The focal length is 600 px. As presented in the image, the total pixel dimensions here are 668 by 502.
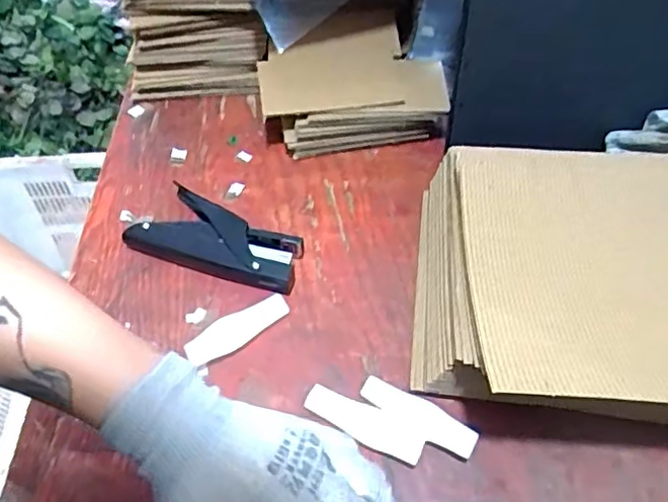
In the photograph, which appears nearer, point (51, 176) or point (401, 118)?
point (401, 118)

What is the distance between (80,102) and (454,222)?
5.153ft

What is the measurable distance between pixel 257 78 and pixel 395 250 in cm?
25.6

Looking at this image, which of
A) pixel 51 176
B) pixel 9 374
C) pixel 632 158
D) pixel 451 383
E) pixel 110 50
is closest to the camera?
pixel 9 374

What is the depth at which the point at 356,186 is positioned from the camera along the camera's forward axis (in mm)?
608

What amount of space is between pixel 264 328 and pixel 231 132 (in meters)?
0.254

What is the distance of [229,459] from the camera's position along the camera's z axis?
0.285 metres

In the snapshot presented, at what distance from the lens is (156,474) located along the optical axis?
286mm

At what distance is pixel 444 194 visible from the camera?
540 mm

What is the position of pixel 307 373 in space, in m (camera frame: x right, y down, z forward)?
(-0.021, 0.097, 0.475)

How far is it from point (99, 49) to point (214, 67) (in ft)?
4.779

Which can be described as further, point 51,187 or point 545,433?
point 51,187

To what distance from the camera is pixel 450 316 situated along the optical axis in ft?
1.483

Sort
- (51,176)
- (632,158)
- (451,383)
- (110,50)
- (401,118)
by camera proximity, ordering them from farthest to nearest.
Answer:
(110,50) → (51,176) → (401,118) → (632,158) → (451,383)

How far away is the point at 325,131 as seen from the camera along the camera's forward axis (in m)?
0.598

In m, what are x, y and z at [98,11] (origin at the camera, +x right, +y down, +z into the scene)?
(-0.762, -0.775, 1.956)

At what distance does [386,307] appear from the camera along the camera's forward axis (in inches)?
20.13

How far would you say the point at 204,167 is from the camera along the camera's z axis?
2.057 ft

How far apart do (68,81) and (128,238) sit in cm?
147.0

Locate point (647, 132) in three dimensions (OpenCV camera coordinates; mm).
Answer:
(284, -108, 547)

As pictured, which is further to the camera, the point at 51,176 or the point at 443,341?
the point at 51,176

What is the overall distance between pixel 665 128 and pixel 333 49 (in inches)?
13.04

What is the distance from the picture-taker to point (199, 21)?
2.131 feet
